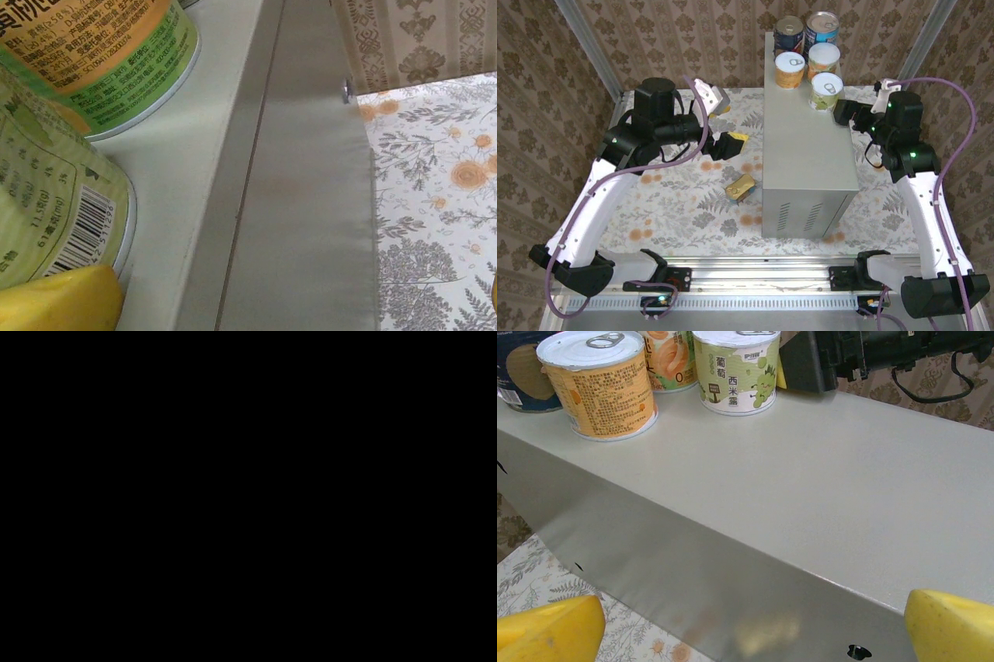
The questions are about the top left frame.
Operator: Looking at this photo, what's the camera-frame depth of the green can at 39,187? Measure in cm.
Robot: 8.4 centimeters
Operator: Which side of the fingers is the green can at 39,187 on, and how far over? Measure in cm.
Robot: left 6.0 centimeters
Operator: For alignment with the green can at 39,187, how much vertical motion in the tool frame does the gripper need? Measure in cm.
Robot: up 2.6 centimeters
